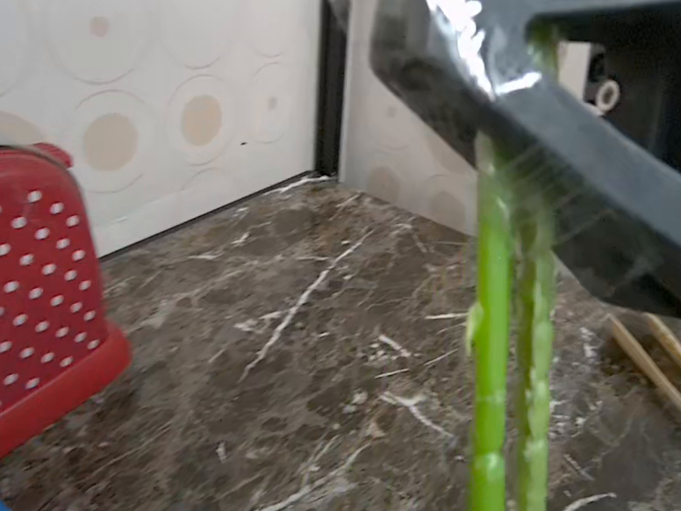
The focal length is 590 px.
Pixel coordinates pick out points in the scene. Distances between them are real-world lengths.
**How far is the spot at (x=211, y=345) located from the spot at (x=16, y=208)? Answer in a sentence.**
A string stretched from the spot at (x=211, y=345) to the spot at (x=16, y=208) would measure 20 centimeters.

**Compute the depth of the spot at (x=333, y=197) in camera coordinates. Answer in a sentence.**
The z-distance from the camera to the spot at (x=333, y=197) is 80 centimeters.

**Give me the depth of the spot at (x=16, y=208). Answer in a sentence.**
The camera sees the spot at (x=16, y=208) at a depth of 40 centimeters.

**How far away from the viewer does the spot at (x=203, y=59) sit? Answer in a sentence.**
The depth of the spot at (x=203, y=59) is 72 centimeters.

